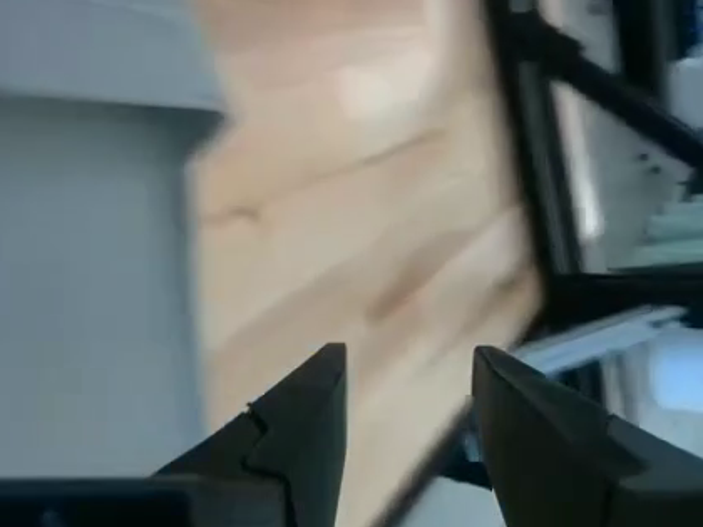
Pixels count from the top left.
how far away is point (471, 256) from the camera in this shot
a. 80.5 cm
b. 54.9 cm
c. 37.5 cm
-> c. 37.5 cm
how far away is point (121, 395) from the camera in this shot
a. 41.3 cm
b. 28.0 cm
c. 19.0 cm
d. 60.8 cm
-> c. 19.0 cm
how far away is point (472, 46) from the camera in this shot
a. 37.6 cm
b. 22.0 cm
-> a. 37.6 cm
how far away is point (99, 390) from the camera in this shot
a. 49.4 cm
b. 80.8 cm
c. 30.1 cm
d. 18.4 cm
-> d. 18.4 cm
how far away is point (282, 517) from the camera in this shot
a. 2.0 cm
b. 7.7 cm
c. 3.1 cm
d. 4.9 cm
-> d. 4.9 cm
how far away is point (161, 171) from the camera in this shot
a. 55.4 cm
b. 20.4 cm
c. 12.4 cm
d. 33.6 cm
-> b. 20.4 cm
